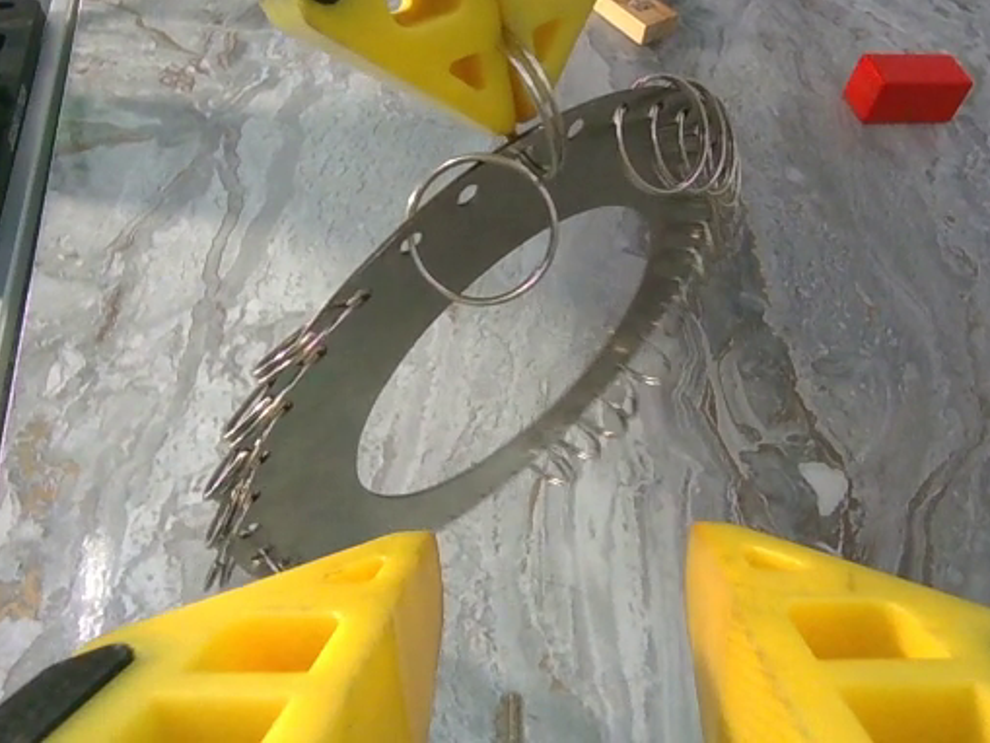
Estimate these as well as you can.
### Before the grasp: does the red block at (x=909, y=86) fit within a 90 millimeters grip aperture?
yes

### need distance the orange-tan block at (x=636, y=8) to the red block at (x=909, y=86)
around 167 millimeters

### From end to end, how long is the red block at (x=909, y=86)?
around 70 millimeters

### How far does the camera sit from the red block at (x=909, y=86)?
around 429 millimeters

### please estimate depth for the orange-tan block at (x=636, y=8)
around 470 millimeters

